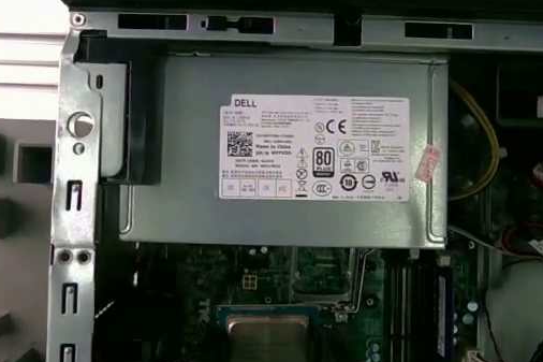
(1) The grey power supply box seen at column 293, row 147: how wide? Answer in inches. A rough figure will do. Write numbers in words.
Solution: three inches
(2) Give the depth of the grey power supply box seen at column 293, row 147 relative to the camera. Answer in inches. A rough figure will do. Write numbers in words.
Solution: seven inches
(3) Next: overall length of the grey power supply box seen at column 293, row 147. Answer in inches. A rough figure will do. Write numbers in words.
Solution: five inches
